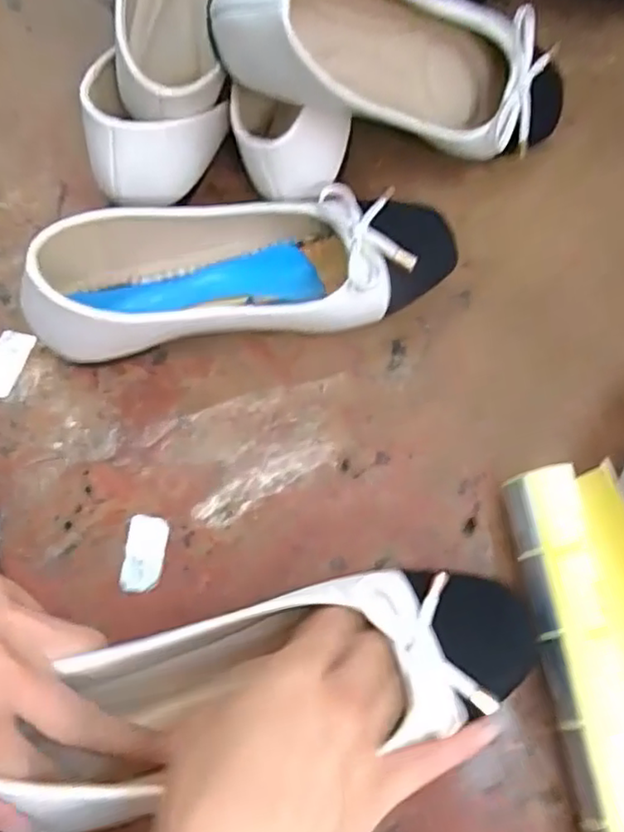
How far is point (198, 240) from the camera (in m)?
0.350
